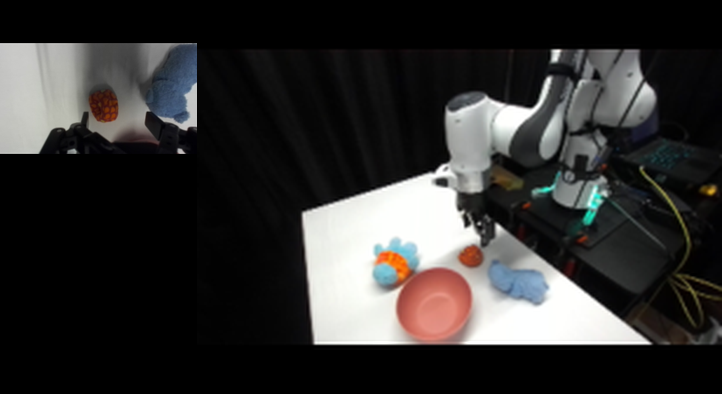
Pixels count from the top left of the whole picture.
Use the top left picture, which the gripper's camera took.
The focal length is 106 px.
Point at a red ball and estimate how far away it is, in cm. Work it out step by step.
Location: (105, 105)
Endpoints: (101, 91), (107, 122)
Size in the image = √((107 − 101)² + (122 − 91)²) = 32 px
Actual size ≈ 6.5 cm
Distance from the camera = focal length × actual size / size in the image = 106 × 6.5 / 32 = 21.5 cm
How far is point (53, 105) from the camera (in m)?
0.260
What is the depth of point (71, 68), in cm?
24.1
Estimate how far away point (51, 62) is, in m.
0.238
